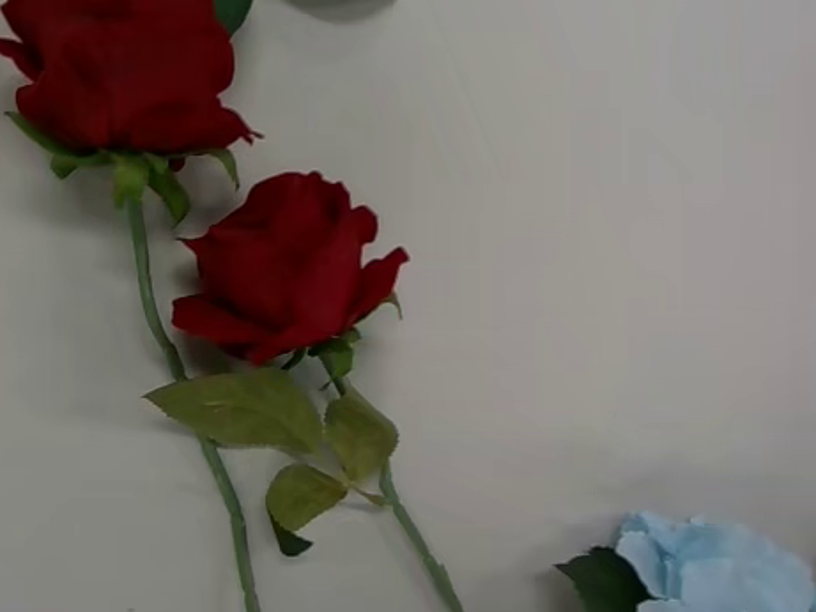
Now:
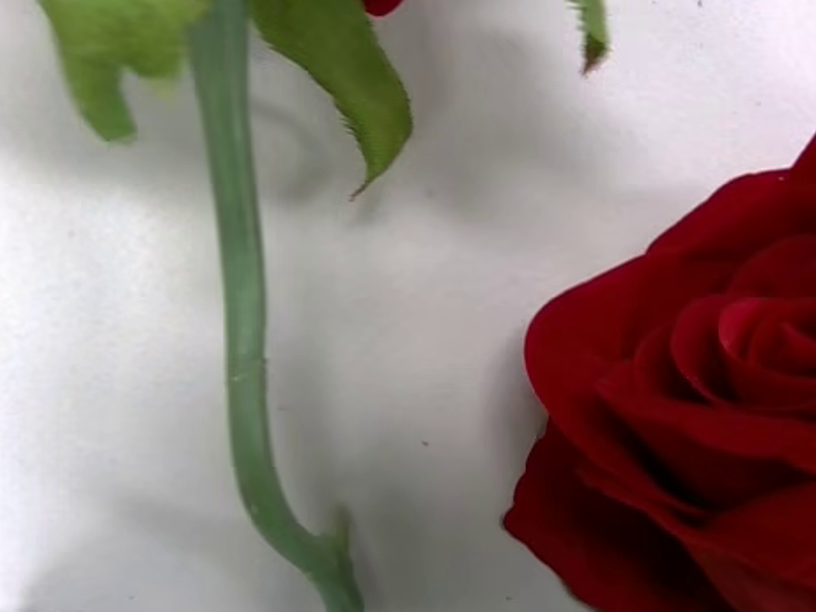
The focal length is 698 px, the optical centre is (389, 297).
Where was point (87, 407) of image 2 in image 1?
[69, 312]
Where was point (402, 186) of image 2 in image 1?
[186, 227]
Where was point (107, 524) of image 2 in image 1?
[78, 357]
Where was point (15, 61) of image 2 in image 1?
[37, 185]
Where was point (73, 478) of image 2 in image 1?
[64, 339]
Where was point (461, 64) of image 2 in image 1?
[205, 184]
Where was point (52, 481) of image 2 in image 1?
[56, 341]
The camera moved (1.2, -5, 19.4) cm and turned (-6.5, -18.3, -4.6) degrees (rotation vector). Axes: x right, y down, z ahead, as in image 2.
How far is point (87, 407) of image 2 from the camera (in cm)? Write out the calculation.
Match in image 1: (69, 312)
Lens distortion: small
Without the rotation = (69, 312) rotated by (6.5, 18.3, 4.6) degrees = (313, 219)
Shift in x = 313 - 87 = 226 px
Pixels from centre = 313 - 389 = -76 px
Depth = (focal length · move right - pixels from centre · move ahead) / shift = (698 · 1.2 - (-76) · 19.4) / 226 = (837.6 - (-1474.4)) / 226 = 2312 / 226 = 10.2 cm
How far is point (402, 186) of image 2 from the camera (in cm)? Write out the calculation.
Match in image 1: (186, 227)
Lens distortion: small
Without the rotation = (186, 227) rotated by (6.5, 18.3, 4.6) degrees = (422, 142)
Shift in y = 142 - 186 = -44 px
Pixels from centre = 142 - 297 = -155 px
Depth = (focal length · move down - pixels from centre · move ahead) / shift = (698 · (-5) - (-155) · 19.4) / (-44) = (-3490 - (-3007)) / (-44) = -483 / (-44) = 11.0 cm
